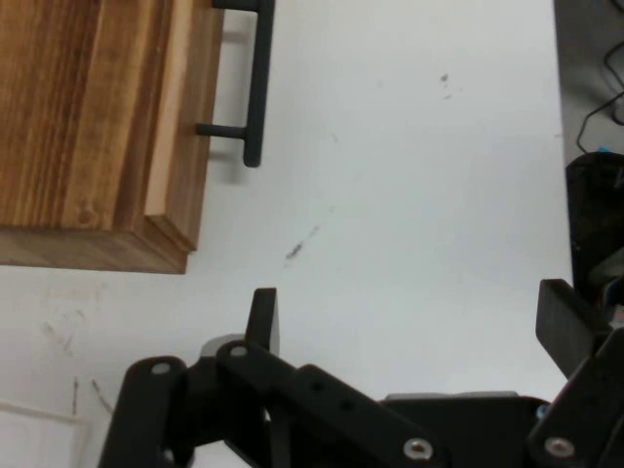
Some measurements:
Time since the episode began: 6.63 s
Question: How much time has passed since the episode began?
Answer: 6.63 seconds have passed since the episode began.

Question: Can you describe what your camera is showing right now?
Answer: My black gripper is over a white, scuffed surface, with a brown wooden box that has a black bar handle at the upper left and some dark items and cables off to the right.

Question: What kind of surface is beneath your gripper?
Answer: A white, marked tabletop

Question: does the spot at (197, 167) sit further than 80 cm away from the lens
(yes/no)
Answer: no

